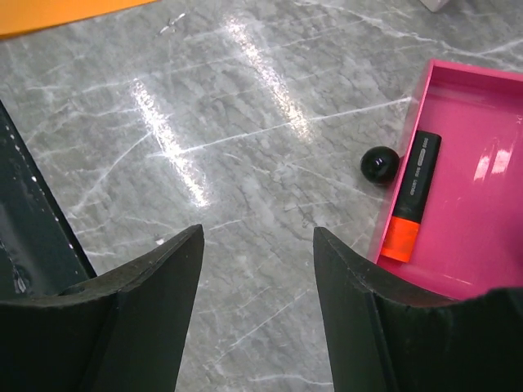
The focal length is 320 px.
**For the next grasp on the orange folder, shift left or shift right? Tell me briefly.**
I'd say left.

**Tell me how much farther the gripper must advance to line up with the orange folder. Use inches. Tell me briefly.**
I'd say 10.6 inches.

